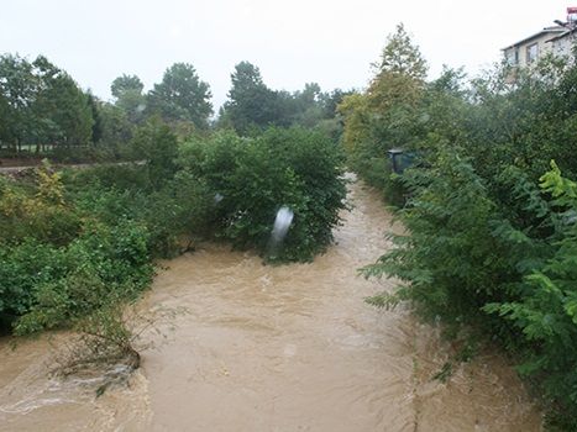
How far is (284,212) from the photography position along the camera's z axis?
35.2 ft

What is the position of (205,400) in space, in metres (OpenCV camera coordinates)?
(-0.85, 1.90, 5.23)

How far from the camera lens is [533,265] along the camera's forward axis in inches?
162

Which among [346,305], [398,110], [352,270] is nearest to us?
[346,305]

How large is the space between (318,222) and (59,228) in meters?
5.28

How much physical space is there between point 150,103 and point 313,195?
2003 inches

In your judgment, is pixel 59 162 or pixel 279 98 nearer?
pixel 59 162

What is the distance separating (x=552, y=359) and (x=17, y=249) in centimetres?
757

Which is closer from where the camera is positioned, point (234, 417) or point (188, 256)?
point (234, 417)

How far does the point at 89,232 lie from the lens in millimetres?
9802

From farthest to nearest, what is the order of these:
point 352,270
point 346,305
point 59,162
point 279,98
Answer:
1. point 279,98
2. point 59,162
3. point 352,270
4. point 346,305

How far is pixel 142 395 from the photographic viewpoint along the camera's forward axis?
5.34m

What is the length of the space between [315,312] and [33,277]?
4.16 meters

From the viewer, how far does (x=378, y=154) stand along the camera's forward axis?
17.1 metres

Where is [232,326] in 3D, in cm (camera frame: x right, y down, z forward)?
(-79, 157, 722)

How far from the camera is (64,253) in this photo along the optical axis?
827 centimetres

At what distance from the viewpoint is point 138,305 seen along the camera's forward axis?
321 inches

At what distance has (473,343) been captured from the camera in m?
5.47

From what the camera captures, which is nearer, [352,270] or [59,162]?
[352,270]

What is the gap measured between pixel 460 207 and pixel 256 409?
9.27ft

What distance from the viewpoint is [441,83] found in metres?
15.2

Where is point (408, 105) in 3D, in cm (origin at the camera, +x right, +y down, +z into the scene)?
(344, -318, 1457)

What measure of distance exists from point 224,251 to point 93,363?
5821 mm
